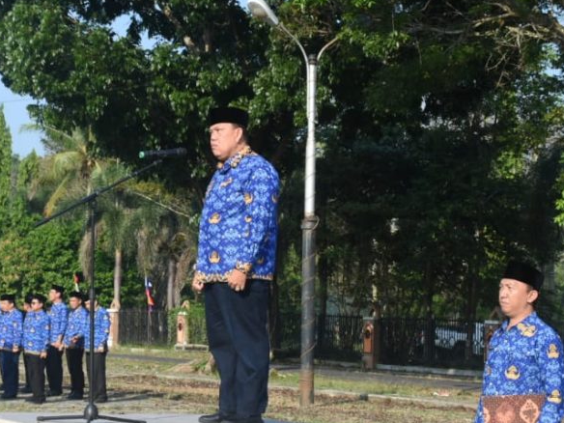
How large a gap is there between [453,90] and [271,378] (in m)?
8.33

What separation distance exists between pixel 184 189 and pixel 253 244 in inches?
1227

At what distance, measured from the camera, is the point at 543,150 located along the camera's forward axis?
4102 cm

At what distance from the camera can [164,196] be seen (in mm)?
57415

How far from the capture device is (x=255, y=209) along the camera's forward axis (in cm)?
840

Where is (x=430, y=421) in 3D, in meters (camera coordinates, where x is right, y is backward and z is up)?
(2.34, -21.18, -3.31)

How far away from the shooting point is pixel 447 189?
42.2m

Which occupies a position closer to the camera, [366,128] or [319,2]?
[319,2]

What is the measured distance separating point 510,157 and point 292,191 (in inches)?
282

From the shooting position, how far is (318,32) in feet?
97.2

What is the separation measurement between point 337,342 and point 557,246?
925cm

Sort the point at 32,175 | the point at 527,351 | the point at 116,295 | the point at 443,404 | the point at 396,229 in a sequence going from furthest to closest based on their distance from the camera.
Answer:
1. the point at 32,175
2. the point at 116,295
3. the point at 396,229
4. the point at 443,404
5. the point at 527,351

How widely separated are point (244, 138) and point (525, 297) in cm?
225

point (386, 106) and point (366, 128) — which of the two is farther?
point (366, 128)

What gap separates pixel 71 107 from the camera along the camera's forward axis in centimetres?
3231

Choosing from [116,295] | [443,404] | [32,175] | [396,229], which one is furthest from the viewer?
[32,175]

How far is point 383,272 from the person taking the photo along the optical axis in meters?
46.2

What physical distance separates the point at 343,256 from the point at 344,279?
7.92ft

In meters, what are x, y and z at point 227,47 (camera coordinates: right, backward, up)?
(-1.33, -32.74, 3.98)

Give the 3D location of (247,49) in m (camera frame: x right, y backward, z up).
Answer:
(-0.83, -32.54, 3.91)

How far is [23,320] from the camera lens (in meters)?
22.6

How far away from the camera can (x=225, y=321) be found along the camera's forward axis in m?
8.48

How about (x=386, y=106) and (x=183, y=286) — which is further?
(x=183, y=286)
